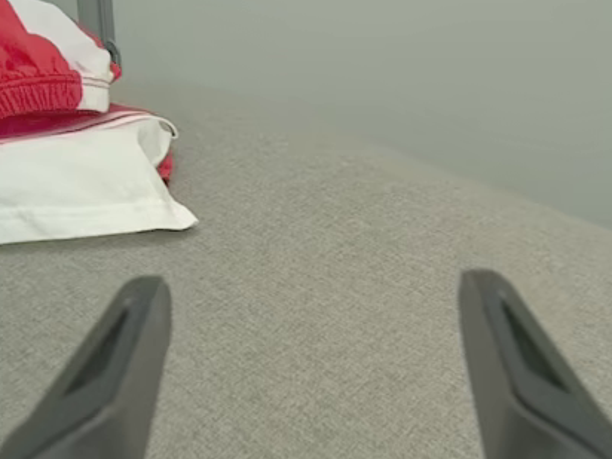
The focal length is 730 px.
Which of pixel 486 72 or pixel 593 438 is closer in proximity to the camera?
pixel 593 438

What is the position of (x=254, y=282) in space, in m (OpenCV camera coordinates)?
(-0.024, 0.026, 0.345)

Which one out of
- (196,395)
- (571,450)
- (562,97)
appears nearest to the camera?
(571,450)

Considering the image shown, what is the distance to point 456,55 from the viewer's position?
2.519 ft

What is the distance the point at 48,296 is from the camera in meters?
0.330

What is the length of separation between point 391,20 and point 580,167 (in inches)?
9.86

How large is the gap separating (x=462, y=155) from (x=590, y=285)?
45.2 centimetres

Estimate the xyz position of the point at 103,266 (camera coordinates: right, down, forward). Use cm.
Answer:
(-9.8, 1.8, 35.2)

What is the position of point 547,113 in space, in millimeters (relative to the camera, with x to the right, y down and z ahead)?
(241, -116, 739)

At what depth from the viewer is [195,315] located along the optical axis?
0.322 metres

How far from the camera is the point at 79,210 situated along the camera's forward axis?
36.4 centimetres

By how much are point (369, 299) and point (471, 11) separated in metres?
0.493

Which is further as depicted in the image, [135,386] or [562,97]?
[562,97]

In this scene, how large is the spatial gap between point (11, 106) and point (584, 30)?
527mm

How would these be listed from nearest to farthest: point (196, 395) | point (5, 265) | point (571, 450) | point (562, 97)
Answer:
point (571, 450), point (196, 395), point (5, 265), point (562, 97)

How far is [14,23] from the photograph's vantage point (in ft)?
1.399

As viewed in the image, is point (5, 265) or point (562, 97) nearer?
point (5, 265)

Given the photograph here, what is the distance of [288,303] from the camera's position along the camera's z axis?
0.334m

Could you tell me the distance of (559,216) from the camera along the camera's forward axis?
42.7 centimetres

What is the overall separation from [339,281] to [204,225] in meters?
0.084

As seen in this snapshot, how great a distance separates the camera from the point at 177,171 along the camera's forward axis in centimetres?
44.1

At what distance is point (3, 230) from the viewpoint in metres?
0.355

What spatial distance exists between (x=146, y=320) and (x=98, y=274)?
0.258m
